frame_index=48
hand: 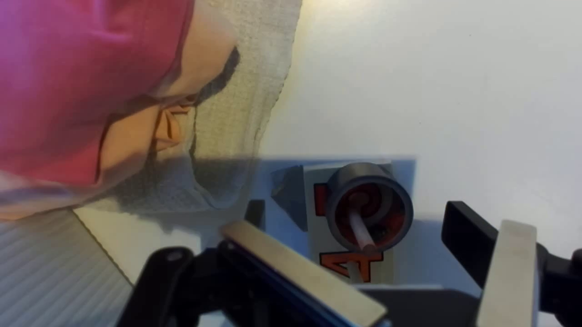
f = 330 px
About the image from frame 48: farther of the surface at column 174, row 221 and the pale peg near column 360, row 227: the surface at column 174, row 221
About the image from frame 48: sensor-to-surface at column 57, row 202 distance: 18 centimetres
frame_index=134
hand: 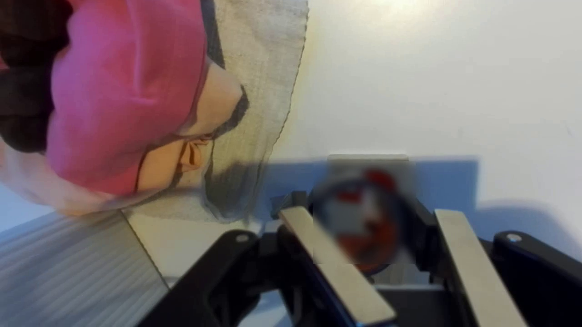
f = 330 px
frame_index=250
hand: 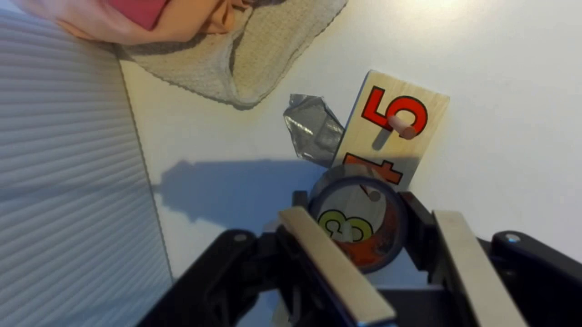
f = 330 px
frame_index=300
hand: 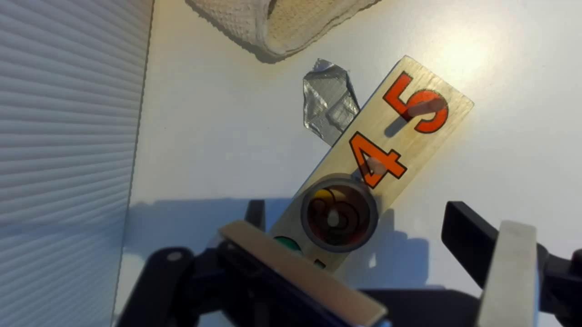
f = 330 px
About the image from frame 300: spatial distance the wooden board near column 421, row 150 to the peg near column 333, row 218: 7 centimetres
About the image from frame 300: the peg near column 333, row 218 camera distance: 21 centimetres
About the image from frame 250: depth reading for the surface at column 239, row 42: 23 centimetres
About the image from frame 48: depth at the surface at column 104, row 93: 14 centimetres
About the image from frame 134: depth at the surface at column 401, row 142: 23 centimetres
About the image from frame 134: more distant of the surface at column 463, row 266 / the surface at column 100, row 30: the surface at column 100, row 30
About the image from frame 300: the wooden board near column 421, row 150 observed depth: 22 centimetres
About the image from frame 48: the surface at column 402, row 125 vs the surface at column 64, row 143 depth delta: 5 centimetres
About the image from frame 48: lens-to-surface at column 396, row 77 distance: 20 centimetres
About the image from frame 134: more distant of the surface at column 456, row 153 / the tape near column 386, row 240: the surface at column 456, row 153
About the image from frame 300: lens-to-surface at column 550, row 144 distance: 21 centimetres
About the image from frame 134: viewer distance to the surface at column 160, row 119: 19 centimetres
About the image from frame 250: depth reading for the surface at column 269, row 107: 24 centimetres
